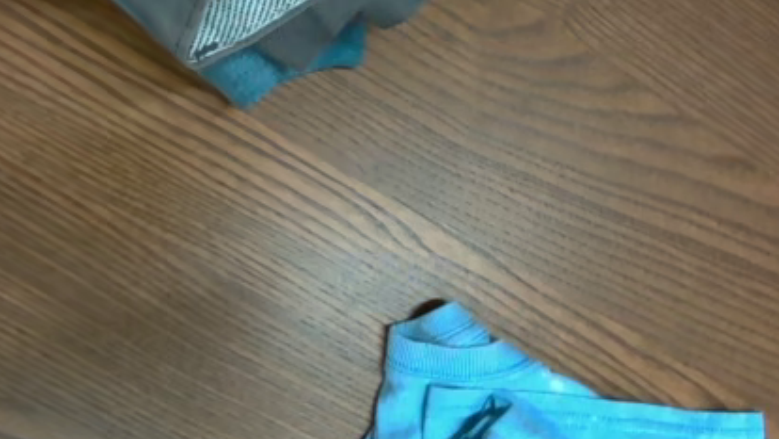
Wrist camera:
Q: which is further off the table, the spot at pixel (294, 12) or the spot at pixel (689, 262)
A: the spot at pixel (294, 12)
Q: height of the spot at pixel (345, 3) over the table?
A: ~0.080 m
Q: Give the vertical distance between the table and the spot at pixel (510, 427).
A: ~0.016 m
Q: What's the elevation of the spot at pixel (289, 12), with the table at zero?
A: ~0.084 m
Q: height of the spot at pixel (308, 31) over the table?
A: ~0.074 m
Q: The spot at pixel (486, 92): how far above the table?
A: ~0.000 m
